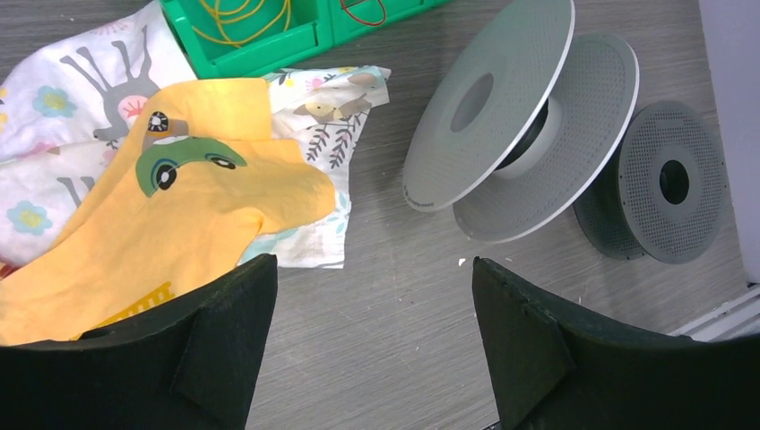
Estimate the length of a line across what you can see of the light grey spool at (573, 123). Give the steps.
Actual size: about 18.0 cm
Opposite edges: (488, 241), (629, 47)
Apparent size = sqrt((629 - 488)^2 + (241 - 47)^2) = 240 px
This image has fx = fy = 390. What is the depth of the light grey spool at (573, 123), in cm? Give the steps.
Depth = focal length * actual size / apparent size = 390 * 18.0 / 240 = 29.2 cm
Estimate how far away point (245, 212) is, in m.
0.25
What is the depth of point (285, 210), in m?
0.28
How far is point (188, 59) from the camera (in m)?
0.29
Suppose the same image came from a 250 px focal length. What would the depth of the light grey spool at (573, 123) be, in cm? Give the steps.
Depth = focal length * actual size / apparent size = 250 * 18.0 / 240 = 18.8 cm
